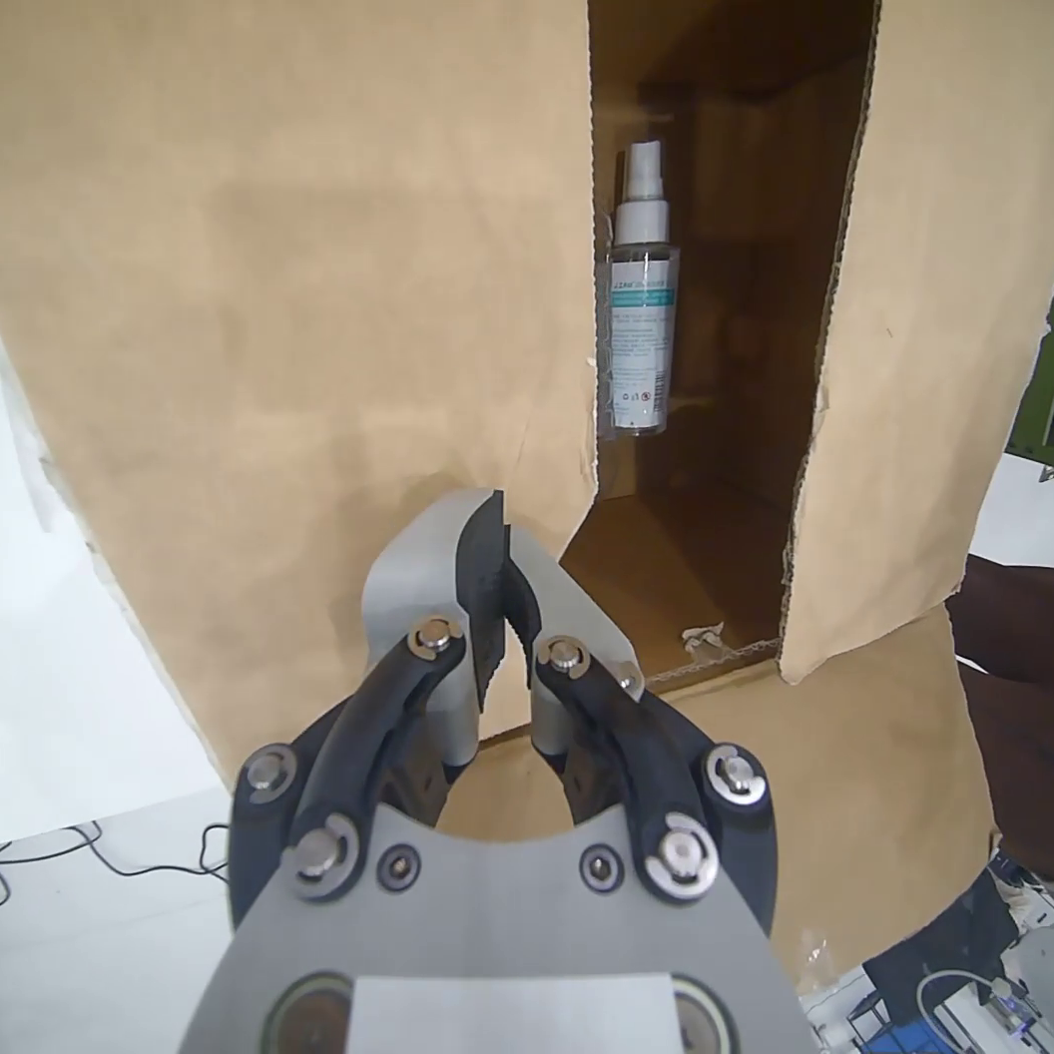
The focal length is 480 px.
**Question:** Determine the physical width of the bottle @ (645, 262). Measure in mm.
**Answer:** 33 mm

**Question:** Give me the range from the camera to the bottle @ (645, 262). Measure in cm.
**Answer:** 23.1 cm

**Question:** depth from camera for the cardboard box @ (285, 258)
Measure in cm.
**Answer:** 9.4 cm

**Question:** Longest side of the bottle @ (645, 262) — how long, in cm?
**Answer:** 14.1 cm

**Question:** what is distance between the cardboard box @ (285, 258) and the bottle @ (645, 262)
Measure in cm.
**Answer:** 19.5 cm

